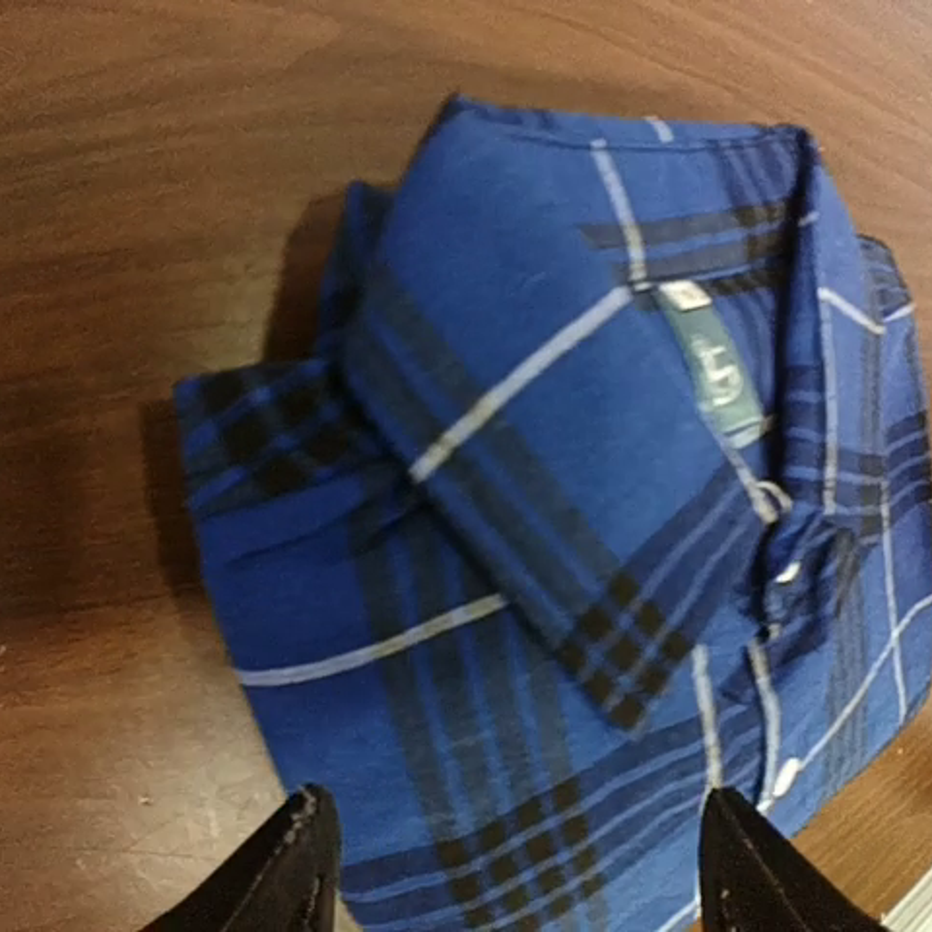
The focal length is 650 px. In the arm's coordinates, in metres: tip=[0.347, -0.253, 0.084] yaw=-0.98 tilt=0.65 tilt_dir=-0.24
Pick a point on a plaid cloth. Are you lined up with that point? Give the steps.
Plaid cloth: pixel (531, 606)
Going straight down, the gripper lands at: (452, 766)
Error right in the image: about 0.015 m
Error up in the image: about 0.031 m
Image right, in the arm's axes = (cos(yaw), sin(yaw)) = (cos(-0.98), sin(-0.98)) = (0.557, -0.830)
Image up, in the arm's axes = (-sin(yaw), cos(yaw)) = (0.830, 0.557)
Move = error right * image right + error up * image up = 0.015 * (0.557, -0.830) + 0.031 * (0.830, 0.557) = (0.034, 0.005) m
New position = tip + move = (0.347, -0.253) + (0.034, 0.005) = (0.381, -0.248) m
Length of the move = sqrt(0.034^2 + 0.005^2) = 0.034 m
Lined up (within 0.02 m)? 0.034 >= 0.02, so no
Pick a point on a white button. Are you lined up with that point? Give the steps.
White button: pixel (791, 767)
Going straight down, the gripper lands at: (452, 766)
Error right in the image: about 0.108 m
Error up in the image: about -0.030 m
Image right, in the arm's axes = (cos(yaw), sin(yaw)) = (cos(-0.98), sin(-0.98)) = (0.557, -0.830)
Image up, in the arm's axes = (-sin(yaw), cos(yaw)) = (0.830, 0.557)
Move = error right * image right + error up * image up = 0.108 * (0.557, -0.830) + (-0.030) * (0.830, 0.557) = (0.035, -0.106) m
New position = tip + move = (0.347, -0.253) + (0.035, -0.106) = (0.382, -0.359) m
Length of the move = sqrt(0.035^2 + (-0.106)^2) = 0.112 m
Lined up (within 0.02 m)? 0.112 >= 0.02, so no
